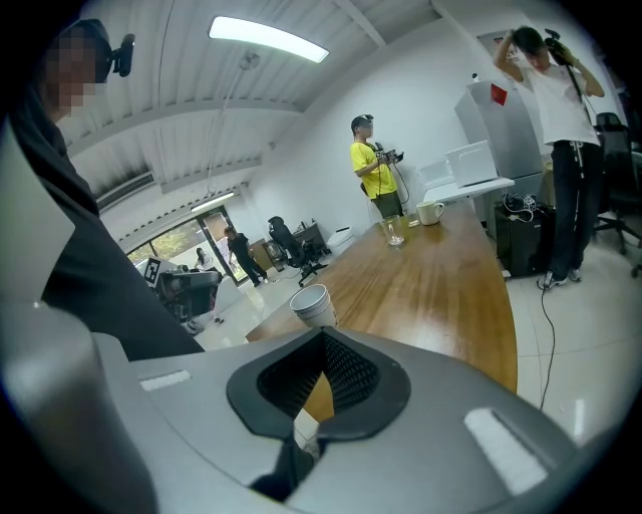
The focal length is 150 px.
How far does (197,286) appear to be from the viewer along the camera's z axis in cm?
24.5

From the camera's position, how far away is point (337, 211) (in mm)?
2790

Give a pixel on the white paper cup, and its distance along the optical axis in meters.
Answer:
(313,304), 0.237 meters

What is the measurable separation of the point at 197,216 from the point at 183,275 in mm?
5257

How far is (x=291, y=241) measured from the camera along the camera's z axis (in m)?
2.166

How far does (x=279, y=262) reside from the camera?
14.338 feet

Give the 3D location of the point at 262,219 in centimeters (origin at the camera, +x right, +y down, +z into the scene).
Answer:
(-201.7, -108.3, 475.4)

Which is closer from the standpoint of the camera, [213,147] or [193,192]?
[213,147]

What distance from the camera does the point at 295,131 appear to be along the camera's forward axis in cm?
241.5

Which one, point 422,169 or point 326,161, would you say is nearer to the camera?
point 422,169

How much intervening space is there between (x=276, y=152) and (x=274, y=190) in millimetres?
964

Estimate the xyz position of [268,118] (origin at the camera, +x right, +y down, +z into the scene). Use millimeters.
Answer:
(-974, -2372, 2080)

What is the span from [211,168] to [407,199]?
354.0 cm

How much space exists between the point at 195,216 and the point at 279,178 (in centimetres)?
305.1

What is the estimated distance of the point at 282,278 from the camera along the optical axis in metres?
3.253

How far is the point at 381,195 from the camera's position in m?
1.446

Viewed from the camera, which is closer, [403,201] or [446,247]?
[446,247]

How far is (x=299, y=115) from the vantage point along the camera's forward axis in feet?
7.163
